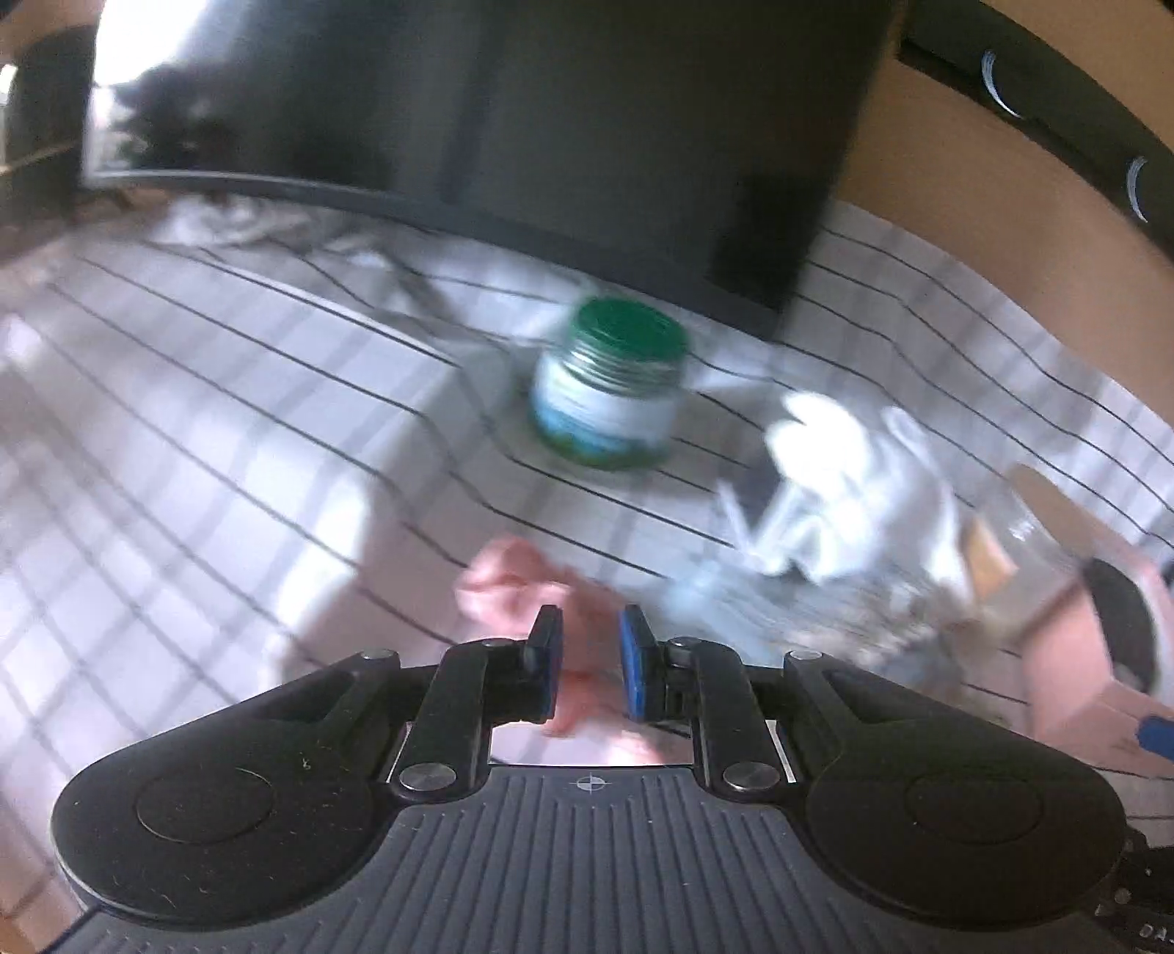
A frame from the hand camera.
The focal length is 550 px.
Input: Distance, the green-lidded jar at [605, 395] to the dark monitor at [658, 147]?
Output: about 144 mm
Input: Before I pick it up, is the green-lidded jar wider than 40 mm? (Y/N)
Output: Y
